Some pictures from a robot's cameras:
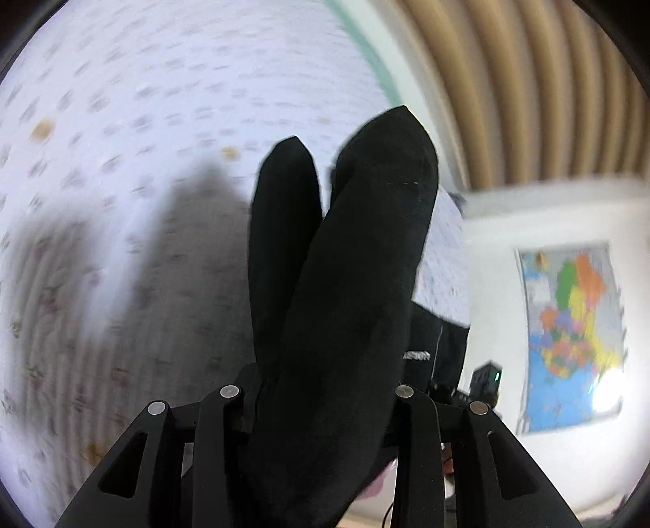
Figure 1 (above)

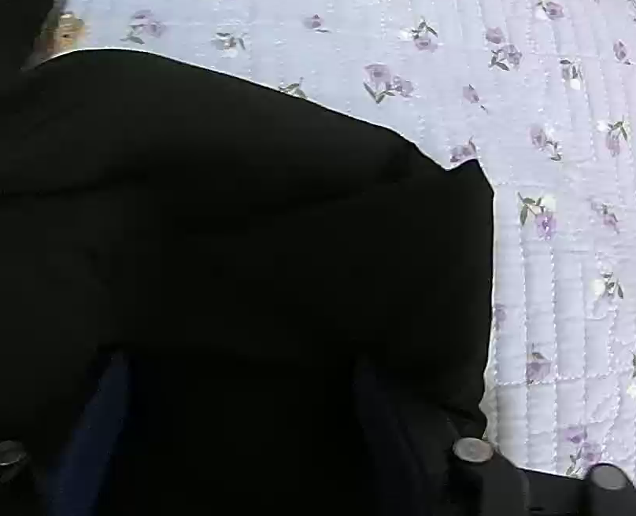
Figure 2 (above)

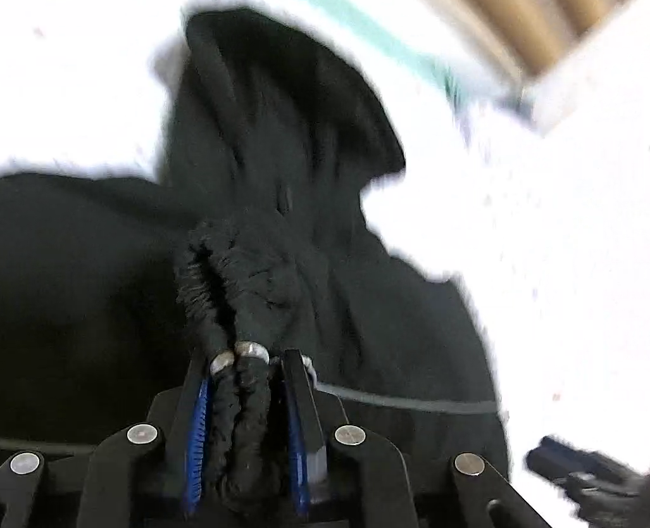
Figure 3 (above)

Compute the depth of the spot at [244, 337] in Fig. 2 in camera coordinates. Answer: approx. 12.2 centimetres
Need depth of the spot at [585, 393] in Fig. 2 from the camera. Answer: approx. 14.9 centimetres
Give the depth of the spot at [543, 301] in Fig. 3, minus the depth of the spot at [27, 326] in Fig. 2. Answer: 55.7 centimetres
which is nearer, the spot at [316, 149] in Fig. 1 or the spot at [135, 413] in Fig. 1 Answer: the spot at [135, 413] in Fig. 1
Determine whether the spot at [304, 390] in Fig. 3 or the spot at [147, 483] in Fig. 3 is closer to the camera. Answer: the spot at [147, 483] in Fig. 3
